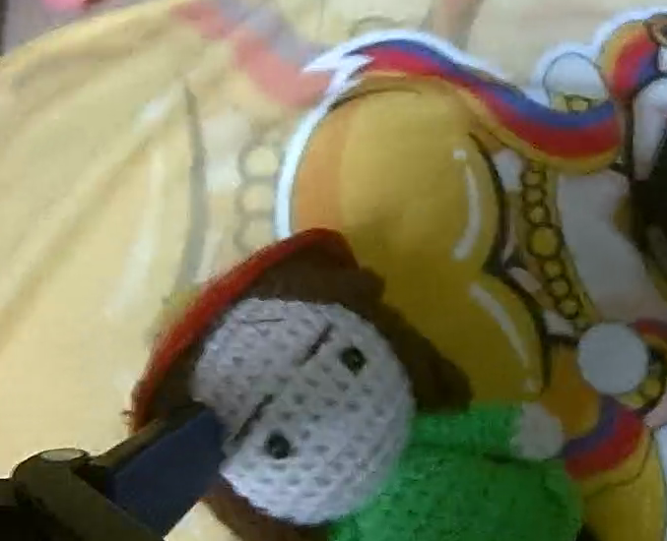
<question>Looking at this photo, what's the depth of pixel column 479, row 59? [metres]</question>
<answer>0.243 meters</answer>
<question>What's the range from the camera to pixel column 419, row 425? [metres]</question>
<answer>0.154 meters</answer>
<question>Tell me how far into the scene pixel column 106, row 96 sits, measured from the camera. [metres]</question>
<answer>0.266 meters</answer>
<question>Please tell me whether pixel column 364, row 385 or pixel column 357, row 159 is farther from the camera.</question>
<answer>Pixel column 357, row 159</answer>
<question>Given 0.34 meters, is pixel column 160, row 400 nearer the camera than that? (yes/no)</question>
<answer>Yes</answer>
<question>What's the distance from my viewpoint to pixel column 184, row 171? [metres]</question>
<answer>0.245 meters</answer>
